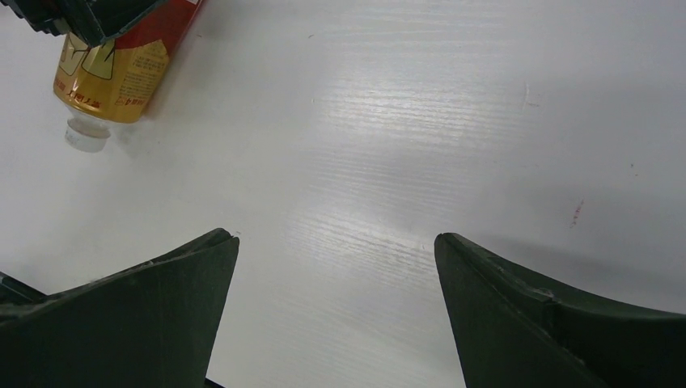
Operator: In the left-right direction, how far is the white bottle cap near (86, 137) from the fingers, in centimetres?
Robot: left 22.6
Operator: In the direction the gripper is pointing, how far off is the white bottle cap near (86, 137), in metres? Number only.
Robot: 0.155
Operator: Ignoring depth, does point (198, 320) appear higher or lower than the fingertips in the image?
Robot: lower
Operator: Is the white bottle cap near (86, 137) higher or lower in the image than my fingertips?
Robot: higher
